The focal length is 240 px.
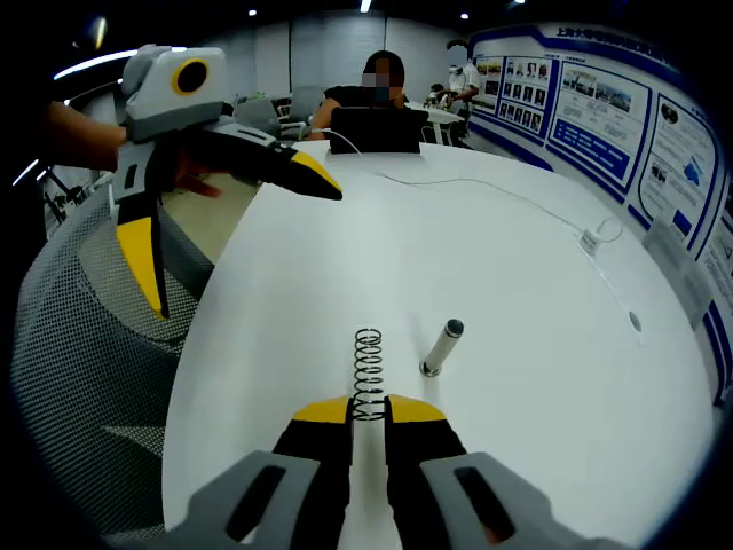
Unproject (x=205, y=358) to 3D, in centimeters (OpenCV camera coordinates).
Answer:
(-13.7, 6.1, 16.0)

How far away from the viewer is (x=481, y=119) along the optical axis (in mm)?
2955

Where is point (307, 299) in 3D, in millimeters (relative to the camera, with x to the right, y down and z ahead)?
(-56, 14, 210)

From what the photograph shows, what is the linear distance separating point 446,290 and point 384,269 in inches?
2.54

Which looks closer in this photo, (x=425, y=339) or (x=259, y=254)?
(x=425, y=339)

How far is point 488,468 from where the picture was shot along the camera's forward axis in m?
0.045

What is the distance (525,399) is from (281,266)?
0.853 feet

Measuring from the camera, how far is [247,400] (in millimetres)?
143

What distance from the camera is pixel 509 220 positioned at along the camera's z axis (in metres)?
0.339

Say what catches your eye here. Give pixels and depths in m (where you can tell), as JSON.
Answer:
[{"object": "spring", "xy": [368, 366], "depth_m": 0.171}, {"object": "pin", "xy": [441, 347], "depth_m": 0.140}, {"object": "mesh chair", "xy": [81, 377]}]

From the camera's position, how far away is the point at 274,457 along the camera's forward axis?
5.1cm

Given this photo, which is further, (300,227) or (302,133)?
(302,133)

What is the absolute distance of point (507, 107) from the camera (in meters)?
2.220

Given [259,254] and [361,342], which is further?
[259,254]

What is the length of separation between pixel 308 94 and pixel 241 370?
3.631 m

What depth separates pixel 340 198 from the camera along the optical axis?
0.562 feet

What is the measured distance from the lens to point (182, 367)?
0.151m

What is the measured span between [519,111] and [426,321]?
11.227 feet
